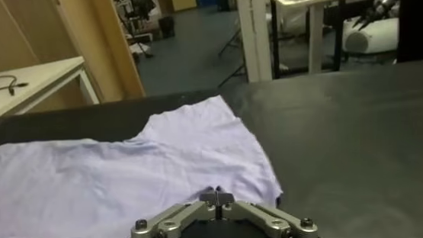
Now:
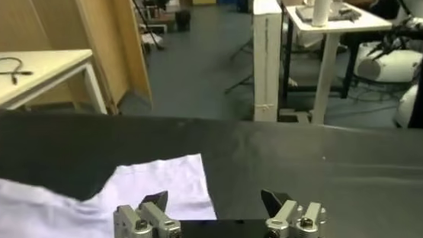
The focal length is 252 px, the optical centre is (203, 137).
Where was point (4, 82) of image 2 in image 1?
[3, 95]
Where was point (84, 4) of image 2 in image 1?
[69, 18]
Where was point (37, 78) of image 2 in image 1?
[35, 86]
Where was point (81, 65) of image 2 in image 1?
[76, 72]
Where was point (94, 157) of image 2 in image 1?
[104, 137]
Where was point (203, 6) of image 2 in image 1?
[185, 11]
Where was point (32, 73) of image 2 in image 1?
[28, 84]
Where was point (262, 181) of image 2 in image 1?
[272, 129]
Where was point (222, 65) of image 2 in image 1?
[211, 63]
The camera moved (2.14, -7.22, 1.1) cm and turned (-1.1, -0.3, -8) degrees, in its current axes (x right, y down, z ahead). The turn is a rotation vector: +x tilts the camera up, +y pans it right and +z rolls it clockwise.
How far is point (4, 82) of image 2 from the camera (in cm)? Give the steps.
Match in image 1: (3, 95)
Lens distortion: small
Without the rotation = (3, 95) rotated by (1.1, 0.3, 8) degrees = (12, 63)
Disparity in y = 63 - 82 = -19 px
Pixels from centre = 63 - 137 = -74 px
Depth = (focal length * move down - pixels from centre * move ahead) / disparity = (252 * (-7.22) - (-74) * 1.1) / (-19) = (-1819.44 - (-81.4)) / (-19) = -1738.04 / (-19) = 91.5 cm
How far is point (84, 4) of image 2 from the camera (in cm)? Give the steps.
Match in image 1: (69, 18)
Lens distortion: small
Without the rotation = (69, 18) rotated by (1.1, 0.3, 8) degrees = (88, -5)
Disparity in y = -5 - 4 = -9 px, too small to triangulate
Estimated depth ~ 179.1 cm
